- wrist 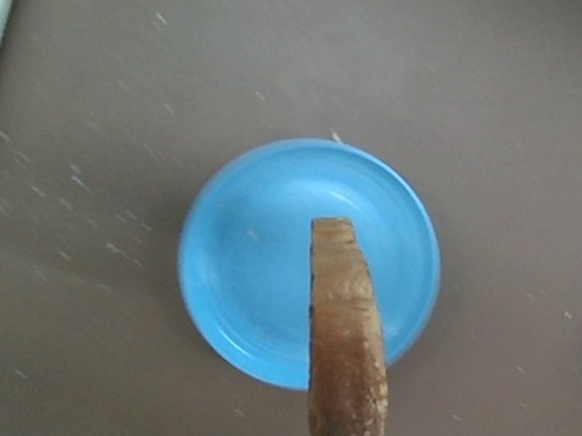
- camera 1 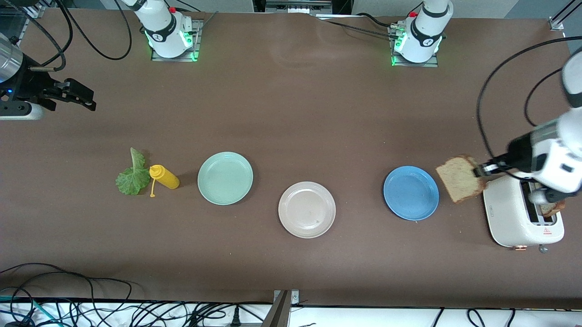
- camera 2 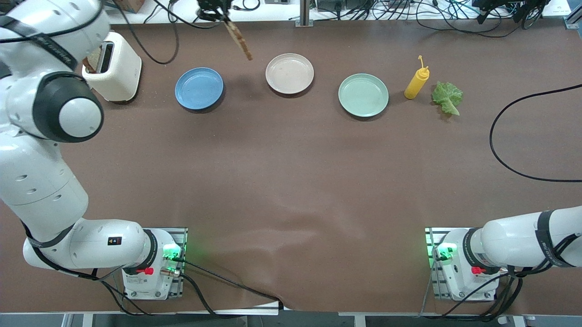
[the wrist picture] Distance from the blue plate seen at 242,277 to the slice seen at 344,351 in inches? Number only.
14.9
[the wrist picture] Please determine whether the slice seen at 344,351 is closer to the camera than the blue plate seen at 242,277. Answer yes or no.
Yes
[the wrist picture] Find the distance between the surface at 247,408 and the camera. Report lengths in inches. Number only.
21.1
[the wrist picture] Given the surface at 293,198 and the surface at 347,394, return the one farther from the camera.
surface at 293,198
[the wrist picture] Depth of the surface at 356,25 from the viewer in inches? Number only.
19.1
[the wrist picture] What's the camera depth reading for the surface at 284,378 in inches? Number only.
20.2
